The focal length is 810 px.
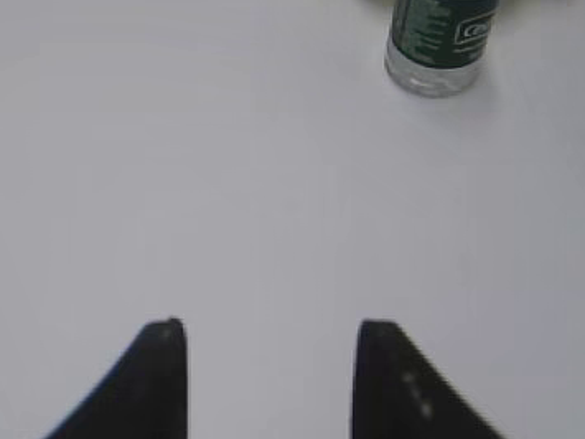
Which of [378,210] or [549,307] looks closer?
[549,307]

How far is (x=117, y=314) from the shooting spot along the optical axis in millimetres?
394

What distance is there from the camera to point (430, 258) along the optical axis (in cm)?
43.0

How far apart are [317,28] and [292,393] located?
263 millimetres

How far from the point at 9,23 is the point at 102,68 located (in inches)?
3.04

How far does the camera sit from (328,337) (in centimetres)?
39.7

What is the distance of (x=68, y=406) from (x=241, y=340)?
0.276ft

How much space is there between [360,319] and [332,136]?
12.4 centimetres

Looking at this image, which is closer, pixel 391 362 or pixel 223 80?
pixel 391 362

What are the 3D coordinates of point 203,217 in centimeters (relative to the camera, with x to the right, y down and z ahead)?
(-4.8, -0.1, 43.5)

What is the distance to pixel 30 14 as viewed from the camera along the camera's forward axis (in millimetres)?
528

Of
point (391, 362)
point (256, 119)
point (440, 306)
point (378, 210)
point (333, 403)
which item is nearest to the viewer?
point (391, 362)

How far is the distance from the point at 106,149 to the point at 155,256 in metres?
0.081

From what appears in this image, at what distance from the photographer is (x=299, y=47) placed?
0.526m

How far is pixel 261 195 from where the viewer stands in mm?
447

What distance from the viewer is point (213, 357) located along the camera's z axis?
1.262 feet

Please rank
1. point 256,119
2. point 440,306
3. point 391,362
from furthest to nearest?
point 256,119 > point 440,306 > point 391,362

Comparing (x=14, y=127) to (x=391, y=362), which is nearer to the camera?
(x=391, y=362)

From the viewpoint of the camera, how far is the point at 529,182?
0.468m

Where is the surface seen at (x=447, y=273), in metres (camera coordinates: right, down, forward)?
(0.079, 0.027, 0.425)

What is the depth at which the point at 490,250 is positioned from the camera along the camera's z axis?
43.7 cm

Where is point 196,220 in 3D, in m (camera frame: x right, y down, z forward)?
(-0.051, 0.000, 0.433)

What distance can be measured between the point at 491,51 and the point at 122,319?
30.2cm
